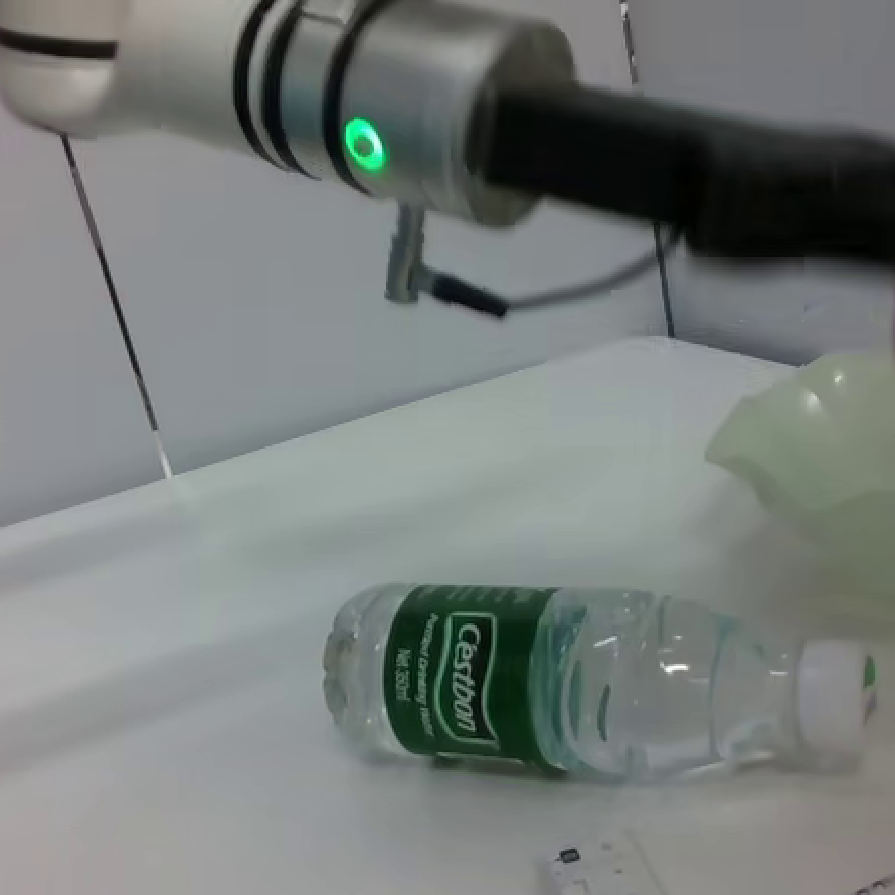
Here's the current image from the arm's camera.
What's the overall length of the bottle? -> 18.0 cm.
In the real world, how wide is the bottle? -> 6.0 cm.
